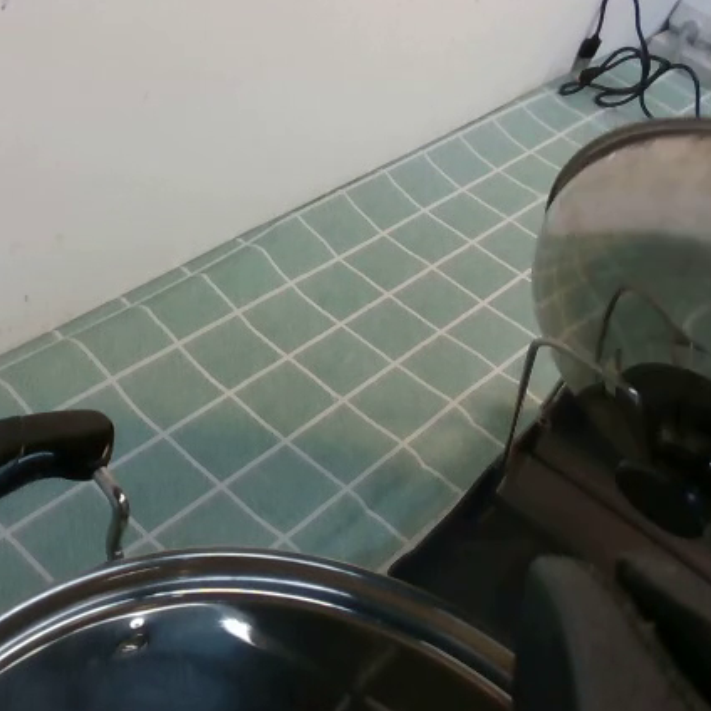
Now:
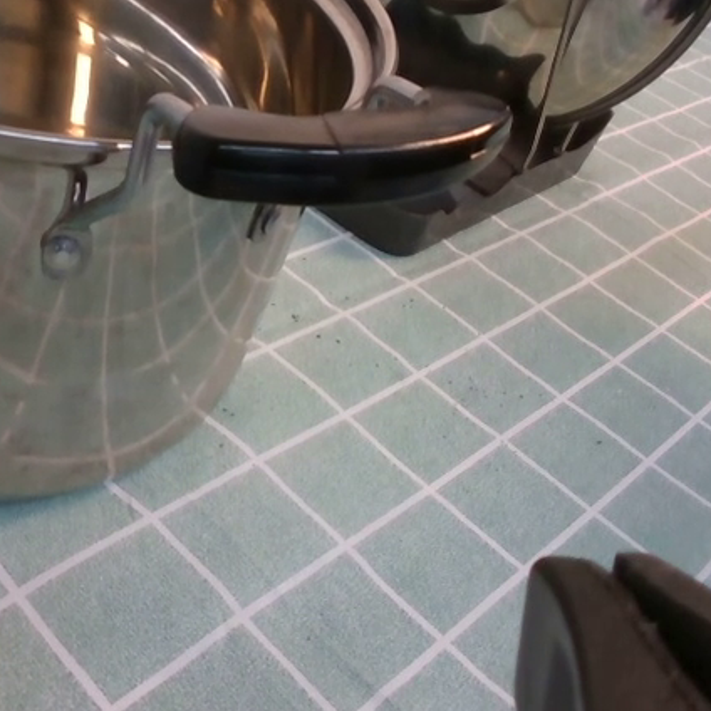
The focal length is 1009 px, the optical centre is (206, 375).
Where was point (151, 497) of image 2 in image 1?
out of view
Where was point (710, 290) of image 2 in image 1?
out of view
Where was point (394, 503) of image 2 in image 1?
out of view
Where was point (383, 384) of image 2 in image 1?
out of view
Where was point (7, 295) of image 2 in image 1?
out of view
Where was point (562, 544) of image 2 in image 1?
out of view
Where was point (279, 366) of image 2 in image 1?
out of view
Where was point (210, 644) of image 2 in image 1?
out of view
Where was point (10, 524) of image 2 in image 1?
out of view
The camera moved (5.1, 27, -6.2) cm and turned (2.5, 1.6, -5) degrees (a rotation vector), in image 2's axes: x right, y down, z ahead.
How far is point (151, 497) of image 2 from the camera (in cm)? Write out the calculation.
Same point in image 1: out of view, so can't triangulate
Depth ≈ 33.5 cm
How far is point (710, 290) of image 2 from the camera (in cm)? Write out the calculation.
Same point in image 1: out of view, so can't triangulate
Depth ≈ 56.1 cm
